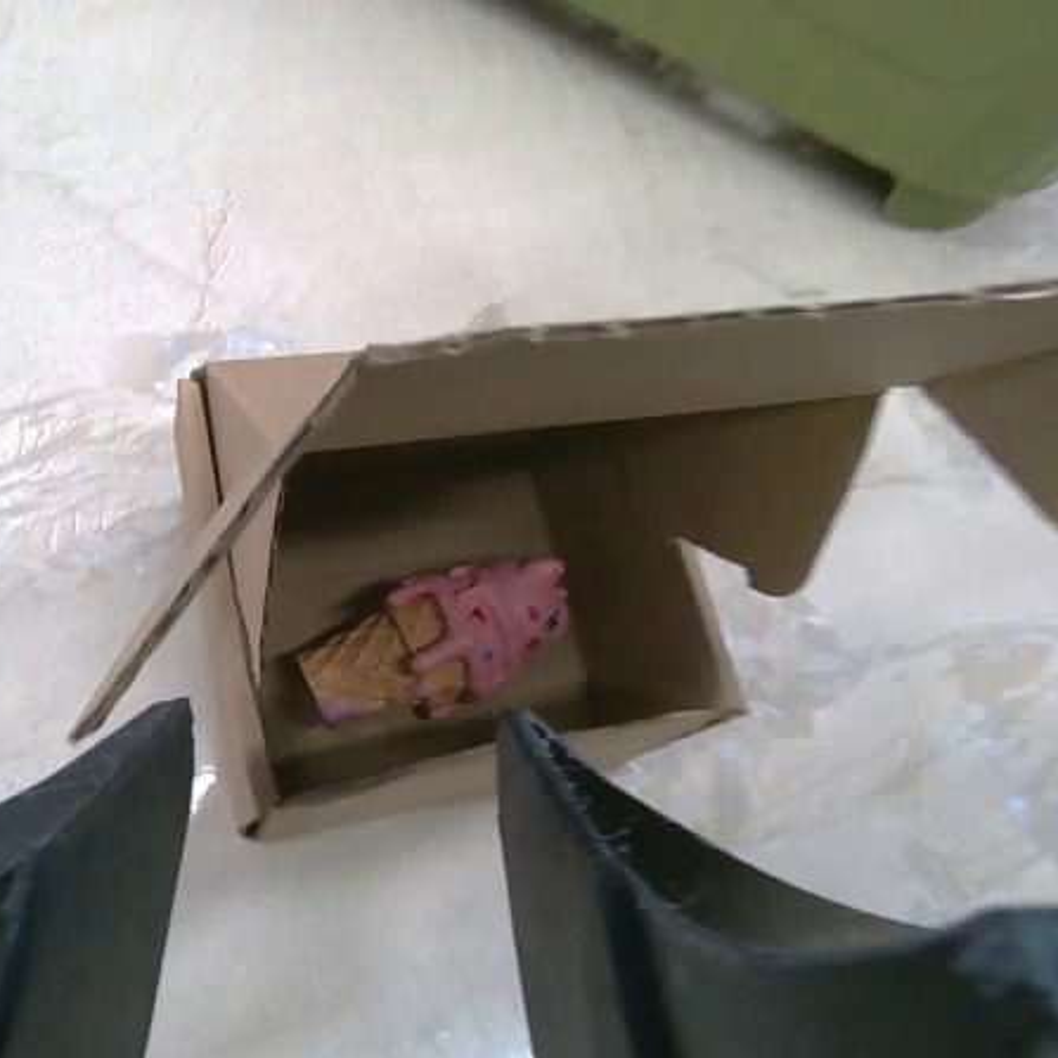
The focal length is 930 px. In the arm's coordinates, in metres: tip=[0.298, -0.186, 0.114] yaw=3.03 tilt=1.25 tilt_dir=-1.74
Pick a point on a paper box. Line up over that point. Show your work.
Paper box: pixel (616, 533)
Spot straight below the gripper: (304, 801)
Offset right in the image: about 0.081 m
Offset up in the image: about 0.071 m
Image right, in the arm's axes = (cos(yaw), sin(yaw)) = (cos(3.03), sin(3.03)) = (-0.994, 0.111)
Image up, in the arm's axes = (-sin(yaw), cos(yaw)) = (-0.111, -0.994)
Move = offset right * image right + offset up * image up = 0.081 * (-0.994, 0.111) + 0.071 * (-0.111, -0.994) = (-0.088, -0.062) m
Goal = tip + move = (0.298, -0.186) + (-0.088, -0.062) = (0.210, -0.248) m
Distance to move = sqrt((-0.088)^2 + (-0.062)^2) = 0.108 m
Lined up before the move (within 0.02 m)? 0.108 >= 0.02, so no
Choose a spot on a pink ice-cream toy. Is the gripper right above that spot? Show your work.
Pink ice-cream toy: pixel (439, 644)
Spot straight below the gripper: (304, 801)
Offset right in the image: about 0.032 m
Offset up in the image: about 0.038 m
Image right, in the arm's axes = (cos(yaw), sin(yaw)) = (cos(3.03), sin(3.03)) = (-0.994, 0.111)
Image up, in the arm's axes = (-sin(yaw), cos(yaw)) = (-0.111, -0.994)
Move = offset right * image right + offset up * image up = 0.032 * (-0.994, 0.111) + 0.038 * (-0.111, -0.994) = (-0.036, -0.034) m
Goal = tip + move = (0.298, -0.186) + (-0.036, -0.034) = (0.262, -0.220) m
Distance to move = sqrt((-0.036)^2 + (-0.034)^2) = 0.050 m
Lined up (within 0.02 m)? 0.050 >= 0.02, so no
